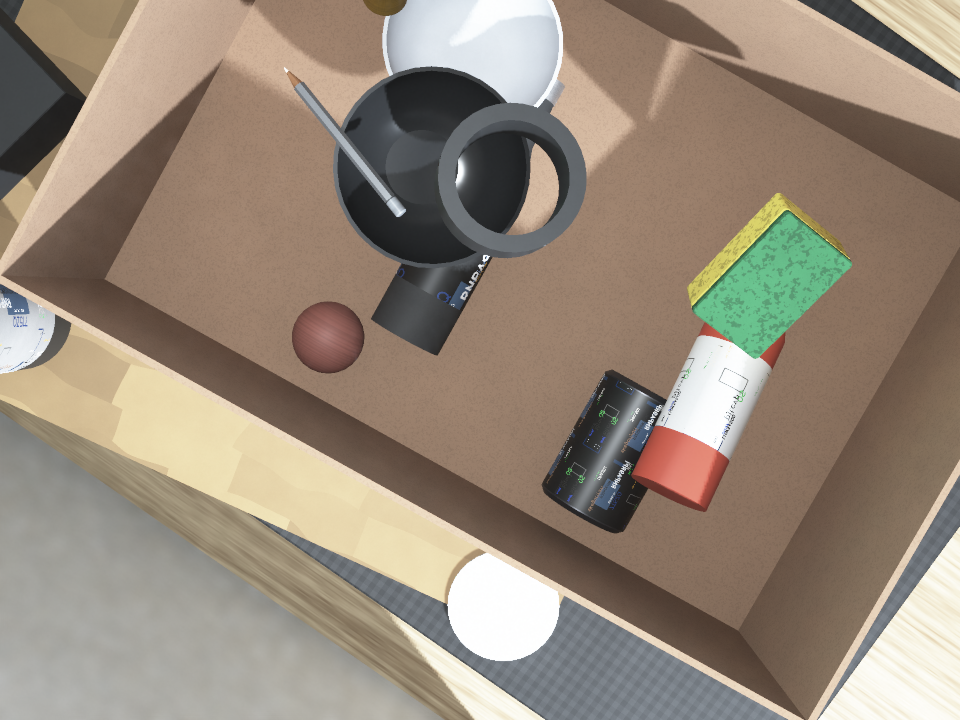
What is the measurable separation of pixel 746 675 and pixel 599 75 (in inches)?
18.71

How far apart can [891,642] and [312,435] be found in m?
1.29

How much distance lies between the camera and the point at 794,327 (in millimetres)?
1007

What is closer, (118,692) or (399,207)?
(399,207)

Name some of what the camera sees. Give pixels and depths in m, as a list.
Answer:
- coaster (501,609): 1.019 m
- sponge (767,276): 0.837 m

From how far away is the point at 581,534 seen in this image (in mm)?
1017

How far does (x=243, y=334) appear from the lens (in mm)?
1008

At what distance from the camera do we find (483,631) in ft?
3.35

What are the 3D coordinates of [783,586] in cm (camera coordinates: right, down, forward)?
(23.8, 17.8, 97.5)

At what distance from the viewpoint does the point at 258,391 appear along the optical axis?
88.8 cm

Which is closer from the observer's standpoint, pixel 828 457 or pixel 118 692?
pixel 828 457

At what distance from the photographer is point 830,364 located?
3.310 feet

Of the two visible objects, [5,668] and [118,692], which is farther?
[118,692]

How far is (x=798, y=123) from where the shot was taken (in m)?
1.00

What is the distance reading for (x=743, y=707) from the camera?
103.0 cm

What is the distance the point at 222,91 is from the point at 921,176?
0.56 meters

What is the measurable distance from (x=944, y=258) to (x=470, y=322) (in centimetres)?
38.6

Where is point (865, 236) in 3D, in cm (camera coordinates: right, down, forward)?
(31.1, -10.0, 100.3)
